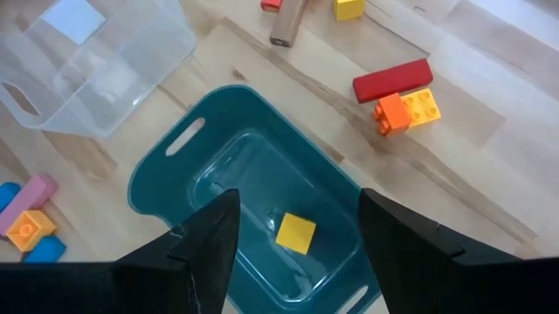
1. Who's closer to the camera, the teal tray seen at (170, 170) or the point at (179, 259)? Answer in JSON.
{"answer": "point at (179, 259)"}
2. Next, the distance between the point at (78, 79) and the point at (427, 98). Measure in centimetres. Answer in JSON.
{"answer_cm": 42}
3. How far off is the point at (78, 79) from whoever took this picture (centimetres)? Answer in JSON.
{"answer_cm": 36}
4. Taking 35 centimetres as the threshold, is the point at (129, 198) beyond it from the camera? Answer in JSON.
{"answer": false}
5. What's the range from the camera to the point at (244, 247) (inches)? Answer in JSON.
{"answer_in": 11}
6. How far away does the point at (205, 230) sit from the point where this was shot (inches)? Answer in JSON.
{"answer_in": 3}
